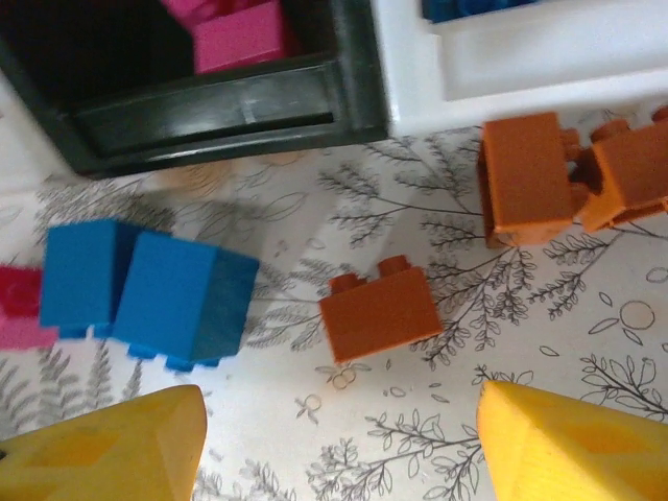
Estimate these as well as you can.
- If the photo were rotated 180 degrees, which side of the brown lego at pixel (388, 312) would the brown-orange lego at pixel (622, 169) be on, right or left?
- left
- Should I tell a person facing the camera to turn to their left from the brown lego at pixel (388, 312) to find the brown-orange lego at pixel (622, 169)?
- yes
